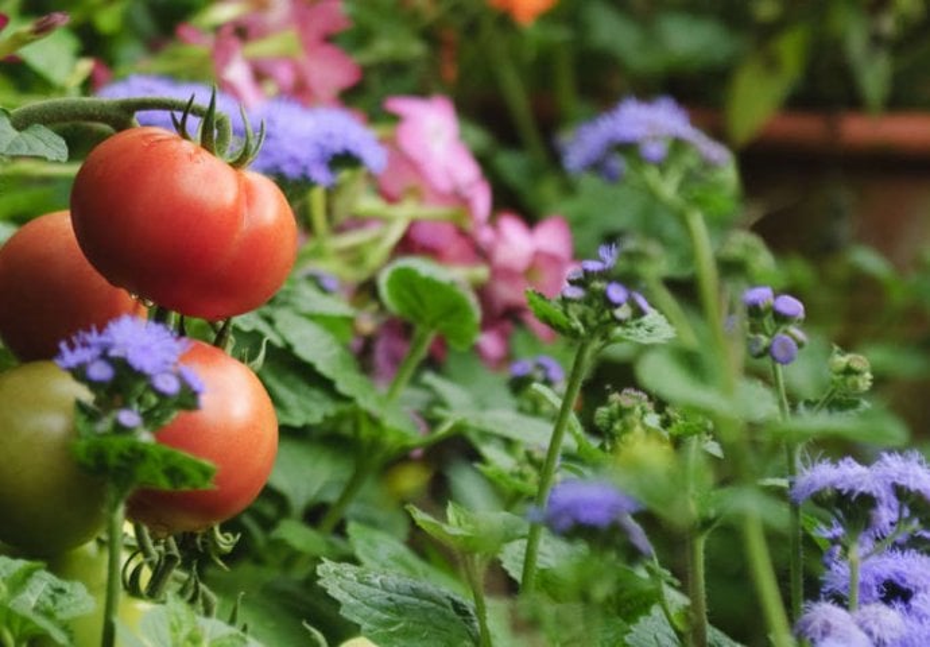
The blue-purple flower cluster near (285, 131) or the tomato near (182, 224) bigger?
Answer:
the blue-purple flower cluster
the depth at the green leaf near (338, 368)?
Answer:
83.0 cm
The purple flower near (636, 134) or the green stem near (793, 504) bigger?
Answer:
the green stem
